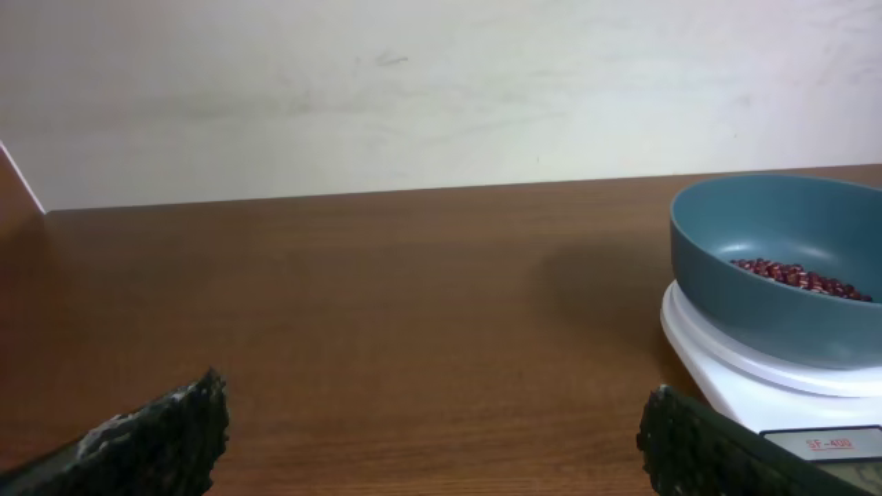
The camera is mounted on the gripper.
* **the bowl at (791, 219) depth along approach from the fingertips:** 0.25 meters
* **required lateral move for the scale at (809, 407):** right
* **L/R offset from the gripper to the bowl at (791, 219):** 0.27 meters right
* **wrist frame vert delta from the gripper axis to the scale at (809, 407):** 0.12 meters down
